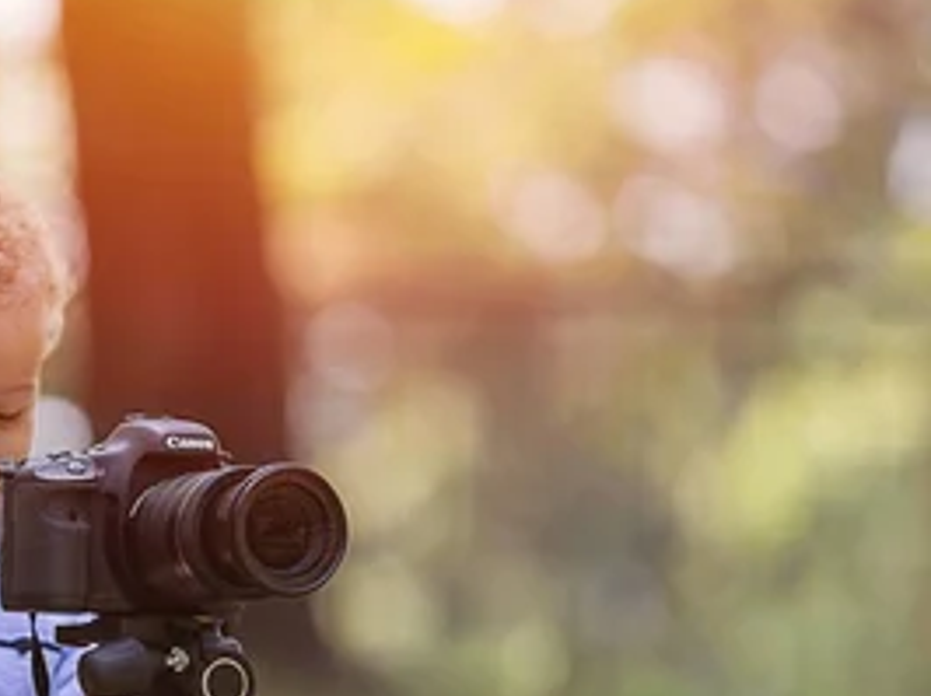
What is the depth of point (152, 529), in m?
5.23
